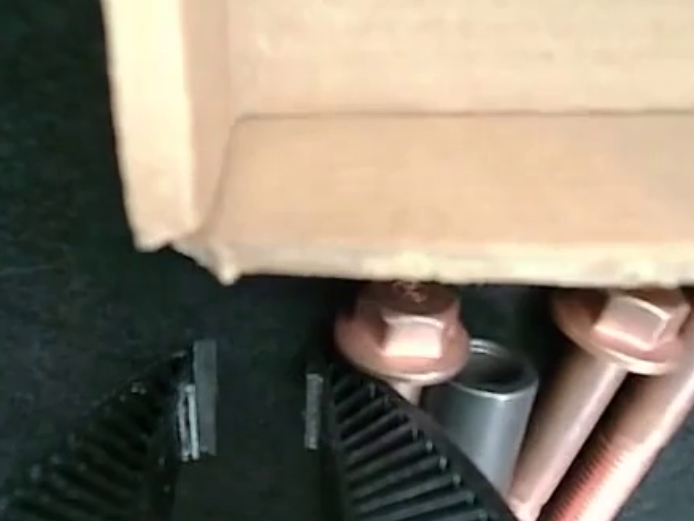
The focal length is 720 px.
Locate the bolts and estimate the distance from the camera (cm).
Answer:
(415, 331), 10.9 cm

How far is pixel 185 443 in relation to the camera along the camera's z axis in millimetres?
119

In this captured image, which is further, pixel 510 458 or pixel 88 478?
pixel 510 458

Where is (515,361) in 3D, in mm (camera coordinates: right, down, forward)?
(28, 17, 126)

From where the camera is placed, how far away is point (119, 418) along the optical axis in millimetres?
104

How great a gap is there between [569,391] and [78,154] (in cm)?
9.2

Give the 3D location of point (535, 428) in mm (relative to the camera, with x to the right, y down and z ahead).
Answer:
(34, 30, 135)

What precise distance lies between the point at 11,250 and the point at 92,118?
29 millimetres

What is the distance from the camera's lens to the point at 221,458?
14.3 centimetres

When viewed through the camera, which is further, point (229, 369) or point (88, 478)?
point (229, 369)

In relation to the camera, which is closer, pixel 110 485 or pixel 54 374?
pixel 110 485

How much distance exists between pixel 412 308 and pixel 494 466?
0.04 m

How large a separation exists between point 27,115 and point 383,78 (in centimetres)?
5.7

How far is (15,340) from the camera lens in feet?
0.42

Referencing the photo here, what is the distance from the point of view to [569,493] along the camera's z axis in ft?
0.47

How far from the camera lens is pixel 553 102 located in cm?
10.6

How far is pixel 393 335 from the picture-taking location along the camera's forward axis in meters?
0.11

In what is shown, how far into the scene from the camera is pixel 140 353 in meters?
0.13
